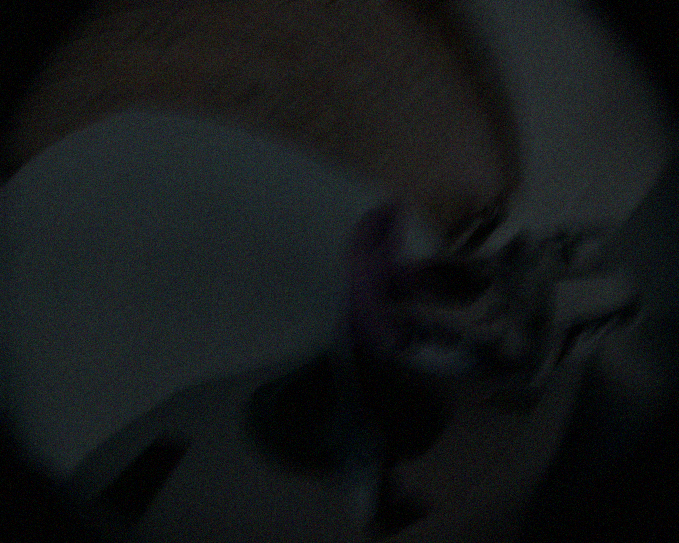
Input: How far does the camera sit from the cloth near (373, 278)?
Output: Maybe 0.113 metres.
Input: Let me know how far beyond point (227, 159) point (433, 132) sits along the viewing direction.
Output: Around 0.249 metres deeper.
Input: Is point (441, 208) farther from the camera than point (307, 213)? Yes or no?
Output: yes
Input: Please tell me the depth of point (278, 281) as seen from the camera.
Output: The camera is 0.129 metres from point (278, 281).
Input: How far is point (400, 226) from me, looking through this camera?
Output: 0.119 metres.
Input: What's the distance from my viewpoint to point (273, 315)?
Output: Point (273, 315) sits about 0.111 metres away.
